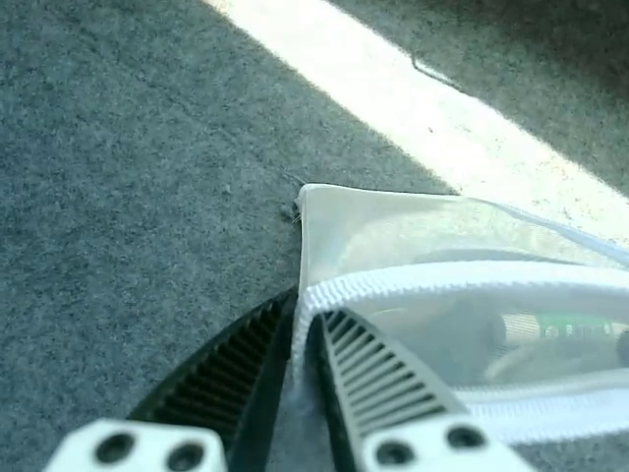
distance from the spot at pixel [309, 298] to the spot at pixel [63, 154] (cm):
26.0
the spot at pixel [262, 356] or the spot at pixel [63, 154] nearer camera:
spot at pixel [262, 356]
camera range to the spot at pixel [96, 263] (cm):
29.4
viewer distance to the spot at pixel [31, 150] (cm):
30.8
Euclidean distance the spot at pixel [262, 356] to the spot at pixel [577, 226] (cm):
28.6
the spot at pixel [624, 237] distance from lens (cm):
31.4
